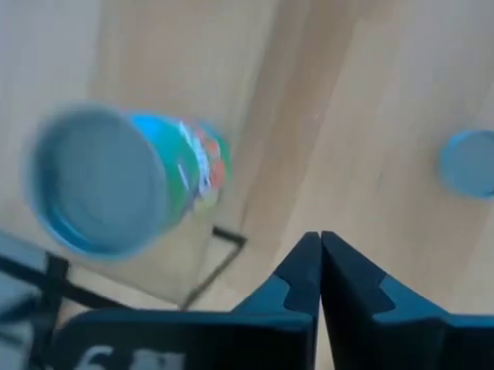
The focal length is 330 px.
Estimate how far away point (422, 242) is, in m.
0.35
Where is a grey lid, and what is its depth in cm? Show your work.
Position in the image: (97, 175)
Edge pixels: (98, 107), (98, 256)
Span in the image = 256 - 107 = 149 px
Real span ≈ 6.1 cm
Depth = focal length × real span / span in the image = 330 × 6.1 / 149 = 13.5 cm
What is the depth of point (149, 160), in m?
0.13
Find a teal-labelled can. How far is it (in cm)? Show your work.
Position in the image: (130, 168)
Edge pixels: (114, 258), (136, 113)
Span in the image = √((136 - 114)² + (258 - 113)²) = 147 px
Real span ≈ 6.0 cm
Depth = focal length × real span / span in the image = 330 × 6.0 / 147 = 13.5 cm
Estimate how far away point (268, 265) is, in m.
0.38
